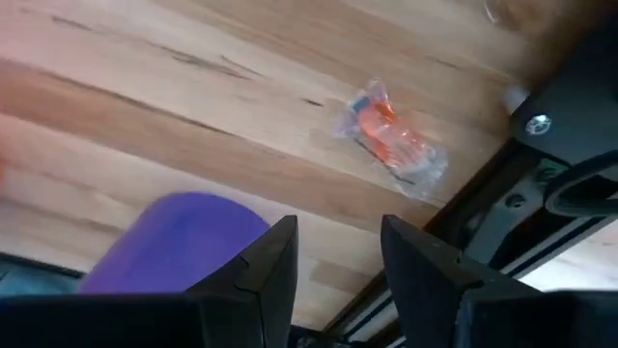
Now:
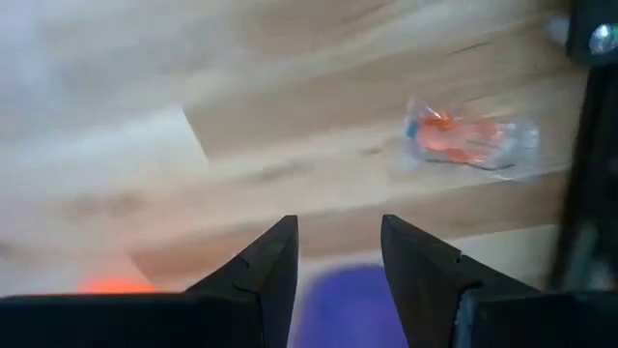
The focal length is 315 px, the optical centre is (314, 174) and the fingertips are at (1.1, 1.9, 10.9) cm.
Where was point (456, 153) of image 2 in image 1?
[381, 147]
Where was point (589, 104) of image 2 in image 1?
[485, 171]
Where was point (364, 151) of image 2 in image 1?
[304, 97]
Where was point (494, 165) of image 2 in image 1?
[401, 176]
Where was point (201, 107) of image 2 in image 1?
out of view
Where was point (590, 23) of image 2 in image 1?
[538, 109]
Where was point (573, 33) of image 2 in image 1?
[522, 108]
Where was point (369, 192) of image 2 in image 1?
[285, 139]
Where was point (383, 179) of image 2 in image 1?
[306, 134]
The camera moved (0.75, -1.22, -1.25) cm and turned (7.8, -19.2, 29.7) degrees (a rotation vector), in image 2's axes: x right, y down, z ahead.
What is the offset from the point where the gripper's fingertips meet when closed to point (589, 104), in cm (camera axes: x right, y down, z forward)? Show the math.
In image 1: (485, 171)
Lens distortion: small
With the camera's turn undone = (485, 171) rotated by (-7.8, 19.2, -29.7) degrees = (628, 78)
Shift in x = 628 − 589 = 39 px
Pixels from centre = 628 − 314 = 314 px
Depth = (focal length × move right − pixels from centre × move ahead) ÷ shift = (315 × 0.75 − 314 × (-1.25)) ÷ 39 = (236.25 − (-392.5)) ÷ 39 = 628.75 ÷ 39 = 16.1 cm
Right of the camera = (x − centre x) × depth ÷ focal length = (589 − 314) × 16.1 ÷ 315 = 14.1 cm
Down from the camera = (y − centre y) × depth ÷ focal length = (104 − 174) × 16.1 ÷ 315 = -3.6 cm
From the fingertips = (right, down, depth) − fingertips = (14.1, -3.6, 16.1) − (1.1, 1.9, 10.9) = (13.0, -5.5, 5.2) cm
Between the fingers? no
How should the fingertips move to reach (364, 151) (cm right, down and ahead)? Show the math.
In image 1: (304, 97)
Lens distortion: small
With the camera's turn undone = (304, 97) rotated by (-7.8, 19.2, -29.7) degrees = (380, 126)
Shift in y = 126 − 151 = -25 px
Pixels from centre = 126 − 174 = -48 px
Depth = (focal length × move down − pixels from centre × move ahead) ÷ shift = (315 × (-1.22) − (-48) × (-1.25)) ÷ (-25) = (-384.3 − 60) ÷ (-25) = -444.3 ÷ (-25) = 17.8 cm
Right of the camera = (x − centre x) × depth ÷ focal length = (364 − 314) × 17.8 ÷ 315 = 2.8 cm
Down from the camera = (y − centre y) × depth ÷ focal length = (151 − 174) × 17.8 ÷ 315 = -1.3 cm
From the fingertips = (right, down, depth) − fingertips = (2.8, -1.3, 17.8) − (1.1, 1.9, 10.9) = (1.7, -3.2, 6.9) cm
Between the fingers? no
